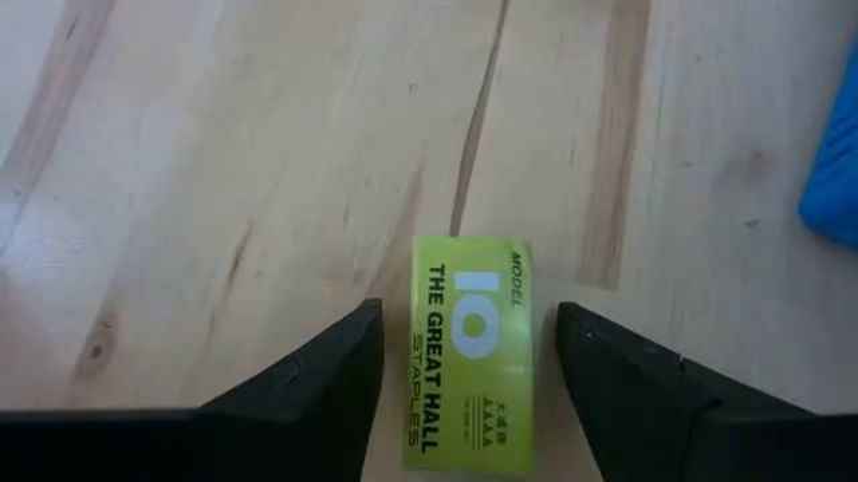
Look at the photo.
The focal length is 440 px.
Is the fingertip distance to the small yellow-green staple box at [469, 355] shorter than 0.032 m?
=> Yes
